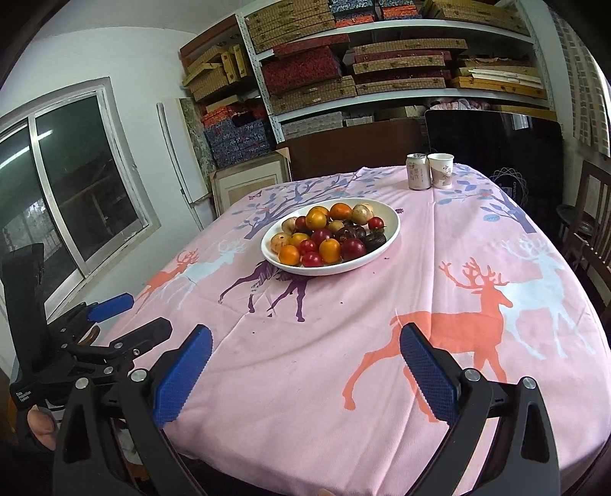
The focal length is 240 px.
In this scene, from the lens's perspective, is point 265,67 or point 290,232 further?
point 265,67

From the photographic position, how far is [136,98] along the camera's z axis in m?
0.968

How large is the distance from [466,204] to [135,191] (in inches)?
66.40

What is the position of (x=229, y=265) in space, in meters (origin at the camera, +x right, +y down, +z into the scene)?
(-0.164, 0.011, 0.478)

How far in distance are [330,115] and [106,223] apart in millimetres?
1544

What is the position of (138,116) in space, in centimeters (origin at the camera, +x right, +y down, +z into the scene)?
(-111.4, -95.0, 102.7)

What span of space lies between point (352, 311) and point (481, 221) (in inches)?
12.01

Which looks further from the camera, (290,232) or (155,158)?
(155,158)

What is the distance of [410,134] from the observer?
43.50 inches

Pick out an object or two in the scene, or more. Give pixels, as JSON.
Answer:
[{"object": "white plate", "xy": [390, 231]}]

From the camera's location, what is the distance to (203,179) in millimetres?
1623

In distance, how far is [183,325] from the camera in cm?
34.3

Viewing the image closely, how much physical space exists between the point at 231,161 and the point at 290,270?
160.7cm

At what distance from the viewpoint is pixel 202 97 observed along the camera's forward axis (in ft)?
4.395

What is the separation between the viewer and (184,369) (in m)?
0.077

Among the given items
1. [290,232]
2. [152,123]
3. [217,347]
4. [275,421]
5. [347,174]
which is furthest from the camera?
[152,123]

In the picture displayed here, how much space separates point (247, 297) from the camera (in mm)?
376

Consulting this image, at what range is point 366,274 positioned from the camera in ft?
1.121
